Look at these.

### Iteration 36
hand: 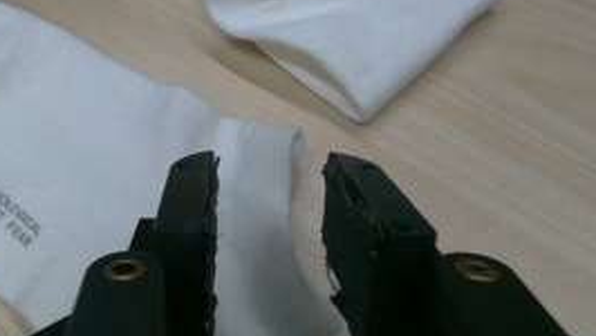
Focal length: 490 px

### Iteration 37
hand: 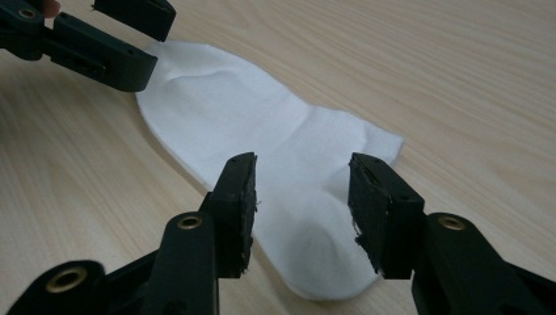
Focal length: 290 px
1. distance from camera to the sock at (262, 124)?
171 millimetres.
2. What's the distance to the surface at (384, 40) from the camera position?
223 millimetres.
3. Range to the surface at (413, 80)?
198 millimetres.
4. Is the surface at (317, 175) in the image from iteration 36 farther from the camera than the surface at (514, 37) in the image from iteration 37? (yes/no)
No.
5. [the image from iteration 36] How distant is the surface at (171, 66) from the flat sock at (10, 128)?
58 millimetres.
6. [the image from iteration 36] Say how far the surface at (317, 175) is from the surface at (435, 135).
42 millimetres.
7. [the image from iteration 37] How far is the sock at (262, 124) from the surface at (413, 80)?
113 millimetres.
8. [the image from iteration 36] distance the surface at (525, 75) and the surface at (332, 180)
114 millimetres.
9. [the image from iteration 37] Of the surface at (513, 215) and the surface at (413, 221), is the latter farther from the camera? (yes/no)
No.
